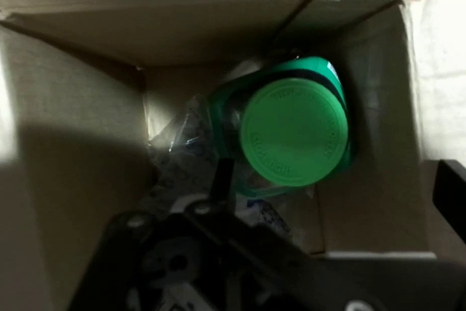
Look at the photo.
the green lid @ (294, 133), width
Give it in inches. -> 2.2
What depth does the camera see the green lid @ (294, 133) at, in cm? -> 19.5
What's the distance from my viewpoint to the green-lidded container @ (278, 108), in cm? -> 19.3
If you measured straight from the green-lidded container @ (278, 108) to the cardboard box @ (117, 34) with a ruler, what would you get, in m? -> 0.092
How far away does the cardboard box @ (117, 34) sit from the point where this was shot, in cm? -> 19.1
